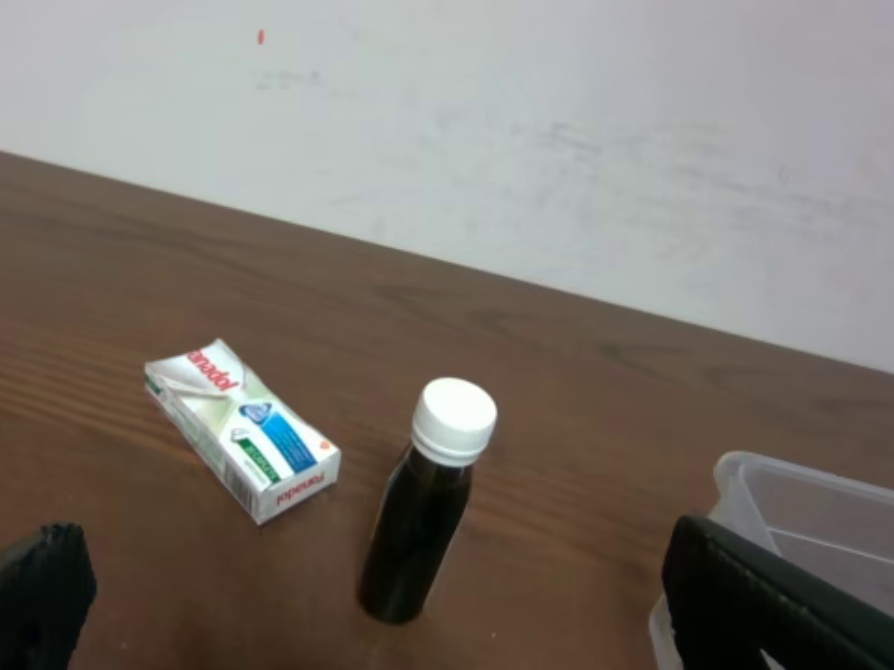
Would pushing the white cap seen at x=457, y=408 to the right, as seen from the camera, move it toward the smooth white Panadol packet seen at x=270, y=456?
no
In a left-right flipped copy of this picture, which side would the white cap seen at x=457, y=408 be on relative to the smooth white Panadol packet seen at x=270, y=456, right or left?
left
